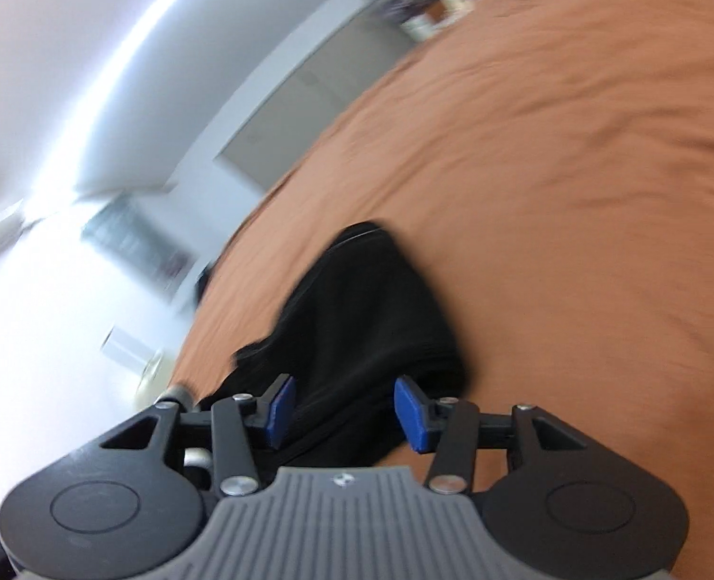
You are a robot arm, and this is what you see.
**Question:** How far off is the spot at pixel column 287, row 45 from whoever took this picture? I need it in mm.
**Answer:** 3059 mm

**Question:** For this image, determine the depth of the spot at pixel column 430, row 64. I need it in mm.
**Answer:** 969 mm

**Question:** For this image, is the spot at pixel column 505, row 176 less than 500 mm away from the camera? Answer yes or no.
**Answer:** yes

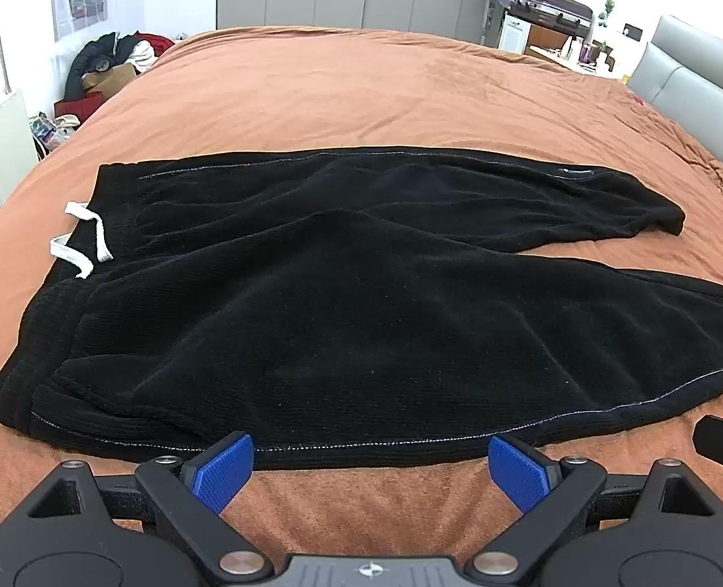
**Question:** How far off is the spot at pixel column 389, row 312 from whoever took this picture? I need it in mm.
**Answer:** 360 mm

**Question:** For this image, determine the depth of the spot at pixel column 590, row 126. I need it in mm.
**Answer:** 962 mm

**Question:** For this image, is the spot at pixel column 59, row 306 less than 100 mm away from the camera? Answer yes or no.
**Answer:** no

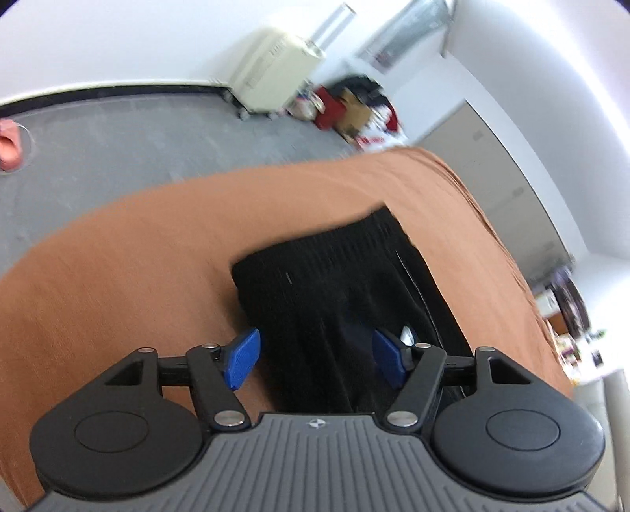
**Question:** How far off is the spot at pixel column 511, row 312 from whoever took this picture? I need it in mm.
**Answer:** 816 mm

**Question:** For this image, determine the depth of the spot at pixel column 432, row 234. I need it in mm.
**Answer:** 597 mm

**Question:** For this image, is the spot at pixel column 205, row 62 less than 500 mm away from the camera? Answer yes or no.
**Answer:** no

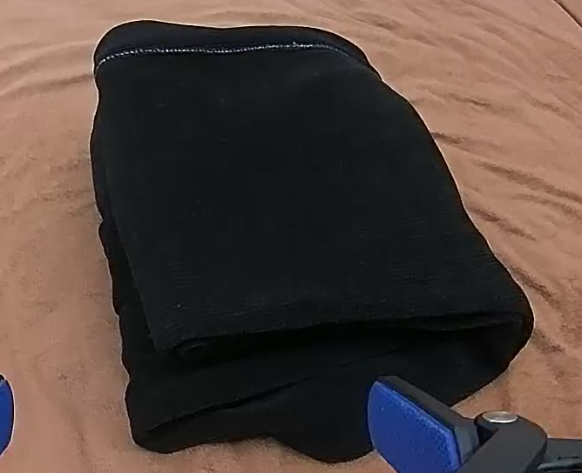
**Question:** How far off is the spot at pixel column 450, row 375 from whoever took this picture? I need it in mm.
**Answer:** 370 mm

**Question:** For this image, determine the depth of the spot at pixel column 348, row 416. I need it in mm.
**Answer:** 339 mm

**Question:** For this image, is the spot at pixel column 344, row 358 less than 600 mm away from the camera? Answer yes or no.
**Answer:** yes

